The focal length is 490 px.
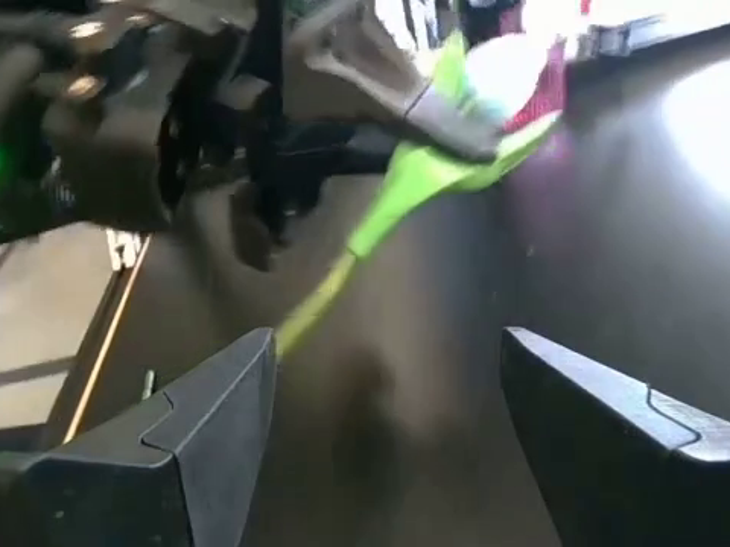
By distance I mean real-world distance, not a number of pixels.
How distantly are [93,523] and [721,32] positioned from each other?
0.591 metres

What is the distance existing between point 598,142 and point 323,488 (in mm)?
318

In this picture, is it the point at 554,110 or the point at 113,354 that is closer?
the point at 113,354

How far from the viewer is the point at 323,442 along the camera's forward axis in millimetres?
245

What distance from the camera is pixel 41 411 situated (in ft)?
1.036

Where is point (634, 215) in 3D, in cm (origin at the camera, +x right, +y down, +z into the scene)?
(16.6, -3.6, 30.9)

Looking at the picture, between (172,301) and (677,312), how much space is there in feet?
1.058

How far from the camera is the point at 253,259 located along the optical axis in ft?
0.758

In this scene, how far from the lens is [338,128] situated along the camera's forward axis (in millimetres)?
184

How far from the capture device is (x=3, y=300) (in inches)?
17.32

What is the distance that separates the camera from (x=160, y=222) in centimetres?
15.4

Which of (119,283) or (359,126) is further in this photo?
(119,283)

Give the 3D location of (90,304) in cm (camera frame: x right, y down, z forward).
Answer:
(-22.2, 2.5, 39.5)

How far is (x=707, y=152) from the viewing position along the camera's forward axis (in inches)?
13.19

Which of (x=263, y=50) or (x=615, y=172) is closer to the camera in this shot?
(x=263, y=50)

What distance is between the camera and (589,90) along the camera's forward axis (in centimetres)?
44.0

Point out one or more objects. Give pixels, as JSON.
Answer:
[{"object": "tulip", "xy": [508, 69]}]

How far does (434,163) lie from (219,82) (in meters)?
0.077
